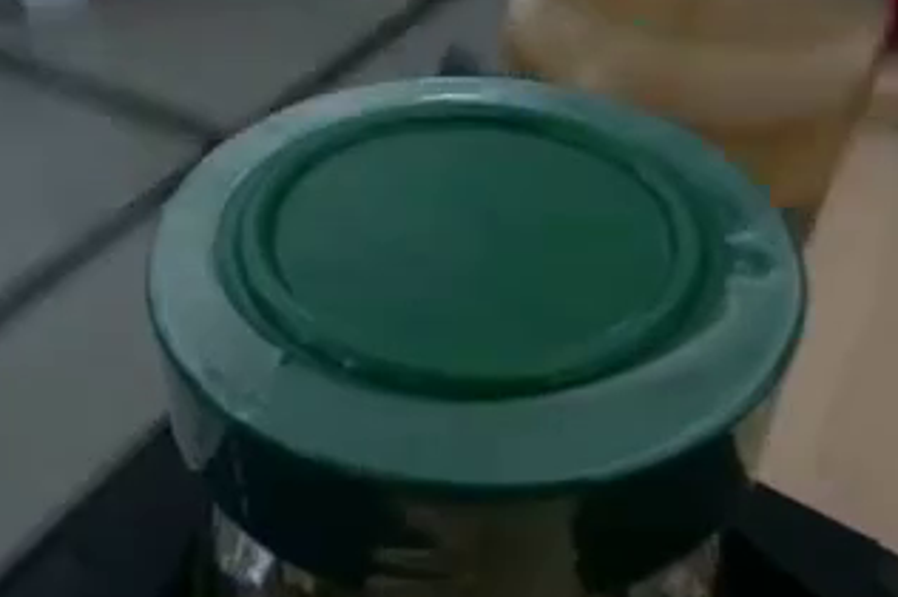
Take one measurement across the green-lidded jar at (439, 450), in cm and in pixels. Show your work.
True span ≈ 3.7 cm
Edges: (183, 450), (731, 450)
Span in the image = 731 - 183 = 548 px
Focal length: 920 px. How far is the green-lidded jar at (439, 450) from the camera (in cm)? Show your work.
Distance = focal length * true span / span in the image = 920 * 3.7 / 548 = 6.2 cm
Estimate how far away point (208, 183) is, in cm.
7.5
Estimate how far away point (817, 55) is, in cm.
13.5
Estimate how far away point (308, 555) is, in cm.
6.3
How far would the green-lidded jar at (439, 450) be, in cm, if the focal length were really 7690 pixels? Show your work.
Distance = focal length * true span / span in the image = 7690 * 3.7 / 548 = 51.9 cm
